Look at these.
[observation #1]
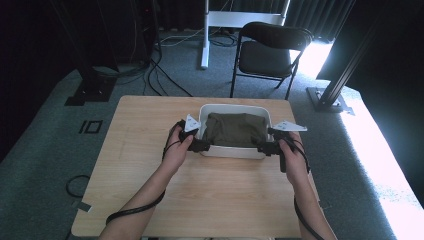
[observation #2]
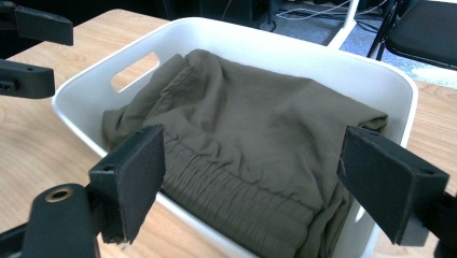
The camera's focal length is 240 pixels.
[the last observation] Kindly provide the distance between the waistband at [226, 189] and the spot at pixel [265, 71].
150mm
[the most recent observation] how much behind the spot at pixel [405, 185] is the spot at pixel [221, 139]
192mm
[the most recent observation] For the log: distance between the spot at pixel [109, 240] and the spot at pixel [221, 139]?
193mm
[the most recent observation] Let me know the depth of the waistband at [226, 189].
203mm
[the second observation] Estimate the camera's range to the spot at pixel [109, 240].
67mm
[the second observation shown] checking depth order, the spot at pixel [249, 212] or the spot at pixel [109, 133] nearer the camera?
the spot at pixel [249, 212]
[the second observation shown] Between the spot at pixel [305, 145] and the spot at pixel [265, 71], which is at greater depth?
the spot at pixel [265, 71]
